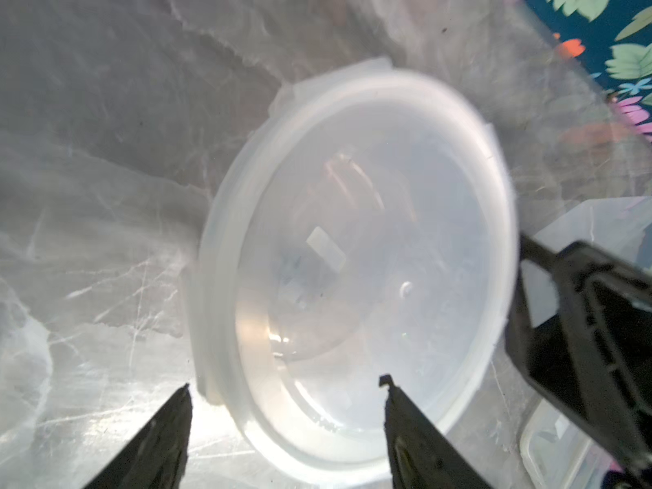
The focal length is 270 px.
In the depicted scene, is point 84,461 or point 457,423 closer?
point 84,461

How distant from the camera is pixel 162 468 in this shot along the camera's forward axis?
0.222 ft

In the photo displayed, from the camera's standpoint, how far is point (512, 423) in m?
0.36

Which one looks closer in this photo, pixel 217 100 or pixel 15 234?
pixel 15 234

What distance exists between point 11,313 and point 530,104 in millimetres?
441

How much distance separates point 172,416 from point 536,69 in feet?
1.34

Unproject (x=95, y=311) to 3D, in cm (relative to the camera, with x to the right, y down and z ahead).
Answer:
(-12.0, 3.2, 12.7)

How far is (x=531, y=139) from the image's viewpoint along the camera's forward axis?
318 millimetres

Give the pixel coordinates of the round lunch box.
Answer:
(359, 254)

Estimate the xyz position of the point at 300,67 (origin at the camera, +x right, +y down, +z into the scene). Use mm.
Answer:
(-18, -106, 174)

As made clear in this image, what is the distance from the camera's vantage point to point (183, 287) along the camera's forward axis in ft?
0.49

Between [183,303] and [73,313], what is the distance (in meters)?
0.05

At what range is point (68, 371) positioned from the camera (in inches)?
4.85

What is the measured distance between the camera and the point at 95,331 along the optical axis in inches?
5.05

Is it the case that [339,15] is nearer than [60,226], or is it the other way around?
[60,226]

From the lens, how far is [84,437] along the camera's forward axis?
0.13m

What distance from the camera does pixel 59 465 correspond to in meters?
0.12

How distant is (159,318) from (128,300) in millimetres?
18
